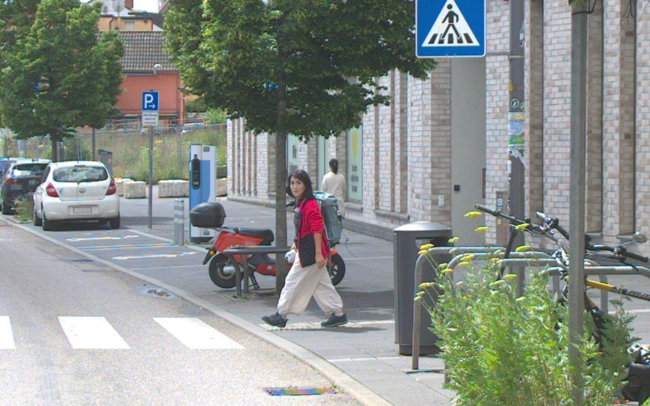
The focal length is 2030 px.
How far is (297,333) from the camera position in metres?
18.9

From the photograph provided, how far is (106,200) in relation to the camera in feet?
145

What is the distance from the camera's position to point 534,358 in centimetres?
981

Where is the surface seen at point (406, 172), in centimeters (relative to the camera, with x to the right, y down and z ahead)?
(148, -55, 3689)

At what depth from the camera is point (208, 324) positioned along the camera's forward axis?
67.4ft

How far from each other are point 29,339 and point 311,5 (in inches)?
264

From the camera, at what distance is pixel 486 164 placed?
32372 millimetres

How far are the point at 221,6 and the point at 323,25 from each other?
1732mm

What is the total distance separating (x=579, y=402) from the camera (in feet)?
31.7

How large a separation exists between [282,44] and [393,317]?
12.9 feet

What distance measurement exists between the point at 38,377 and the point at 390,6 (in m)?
9.25

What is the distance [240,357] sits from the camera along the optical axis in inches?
668

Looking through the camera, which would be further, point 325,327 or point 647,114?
point 647,114

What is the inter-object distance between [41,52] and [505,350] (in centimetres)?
3966

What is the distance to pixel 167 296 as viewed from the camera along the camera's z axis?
2483cm

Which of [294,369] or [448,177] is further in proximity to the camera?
[448,177]

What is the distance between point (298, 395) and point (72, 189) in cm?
3054

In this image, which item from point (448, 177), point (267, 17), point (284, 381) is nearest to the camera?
point (284, 381)

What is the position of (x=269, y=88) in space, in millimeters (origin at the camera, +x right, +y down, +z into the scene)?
(-698, -1410, 25299)

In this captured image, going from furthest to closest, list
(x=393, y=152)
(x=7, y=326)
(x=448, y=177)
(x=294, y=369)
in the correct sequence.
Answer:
(x=393, y=152), (x=448, y=177), (x=7, y=326), (x=294, y=369)

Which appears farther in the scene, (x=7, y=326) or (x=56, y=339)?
(x=7, y=326)

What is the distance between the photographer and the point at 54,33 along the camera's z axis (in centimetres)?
4882

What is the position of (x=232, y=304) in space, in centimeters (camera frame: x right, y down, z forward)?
(-104, 114, 2284)
